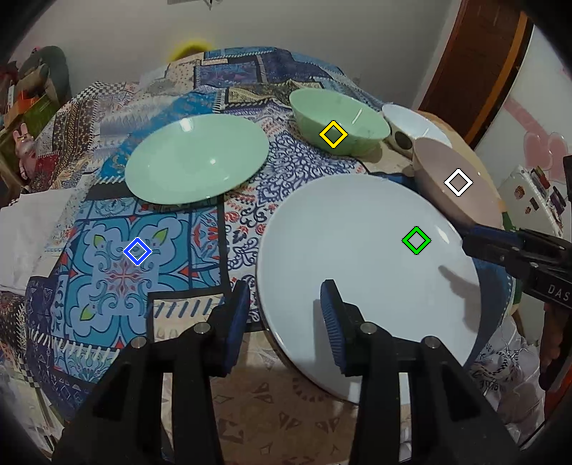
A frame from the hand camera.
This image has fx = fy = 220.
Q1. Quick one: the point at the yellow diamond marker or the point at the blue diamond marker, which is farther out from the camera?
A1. the point at the yellow diamond marker

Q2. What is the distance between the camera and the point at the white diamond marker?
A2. approx. 9.5 inches

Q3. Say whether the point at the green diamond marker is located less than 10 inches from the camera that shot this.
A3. yes

